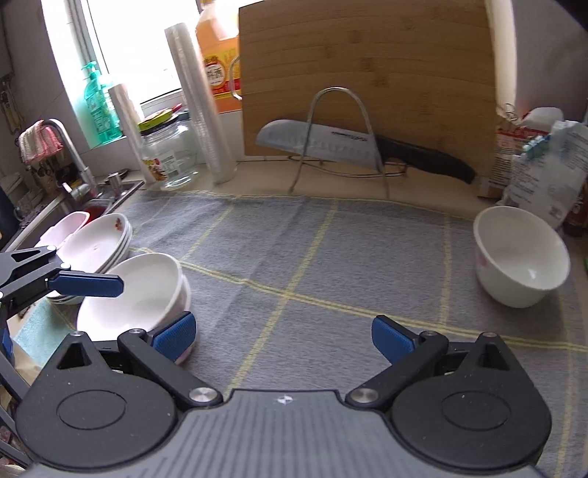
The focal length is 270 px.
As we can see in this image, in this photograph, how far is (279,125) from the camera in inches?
13.69

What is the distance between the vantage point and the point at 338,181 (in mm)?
396

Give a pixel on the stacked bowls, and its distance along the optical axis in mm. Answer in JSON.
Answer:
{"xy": [132, 294], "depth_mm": 235}

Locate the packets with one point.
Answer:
[540, 166]

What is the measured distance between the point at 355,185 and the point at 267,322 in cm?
24.1

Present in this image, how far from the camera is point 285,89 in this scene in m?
0.329

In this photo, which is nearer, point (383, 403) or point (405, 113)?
point (383, 403)

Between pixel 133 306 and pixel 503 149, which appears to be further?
pixel 503 149

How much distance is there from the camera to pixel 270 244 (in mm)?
322

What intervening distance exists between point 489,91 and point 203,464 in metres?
0.386

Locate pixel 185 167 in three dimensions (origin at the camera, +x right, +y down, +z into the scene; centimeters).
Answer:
(-19.6, -16.6, 49.3)

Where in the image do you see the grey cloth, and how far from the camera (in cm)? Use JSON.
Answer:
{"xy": [312, 265], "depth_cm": 28.7}

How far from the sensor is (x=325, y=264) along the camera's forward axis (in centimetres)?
28.5

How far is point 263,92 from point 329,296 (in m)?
0.294

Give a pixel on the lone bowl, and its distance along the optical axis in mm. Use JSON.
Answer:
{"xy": [520, 256], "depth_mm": 215}

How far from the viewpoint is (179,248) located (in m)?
0.358

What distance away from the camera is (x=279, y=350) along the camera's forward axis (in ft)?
0.732

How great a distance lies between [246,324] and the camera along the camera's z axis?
25.0 cm

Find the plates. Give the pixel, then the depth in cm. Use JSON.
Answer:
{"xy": [99, 239], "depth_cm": 39.1}

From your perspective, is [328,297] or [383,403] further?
[328,297]

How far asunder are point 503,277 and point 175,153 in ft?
1.719

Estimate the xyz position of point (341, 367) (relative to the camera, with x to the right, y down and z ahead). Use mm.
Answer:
(44, 91, 201)
